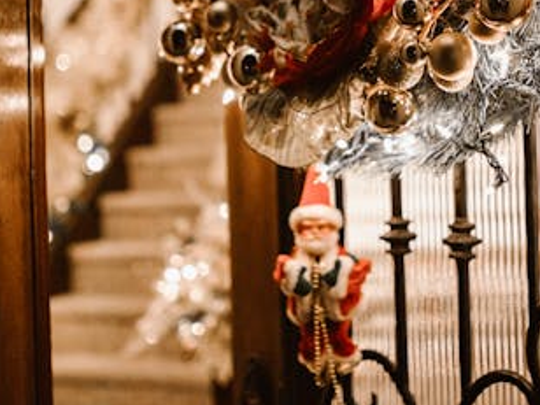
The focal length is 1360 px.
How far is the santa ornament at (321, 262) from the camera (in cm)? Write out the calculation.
Edges: (303, 182), (358, 361)
Actual size ~ 23.7 cm
Size in pixels = sqrt((358 - 303)**2 + (361 - 182)**2) = 187 px
Depth = focal length * actual size / size in pixels = 1360 * 23.7 / 187 = 172.4 cm
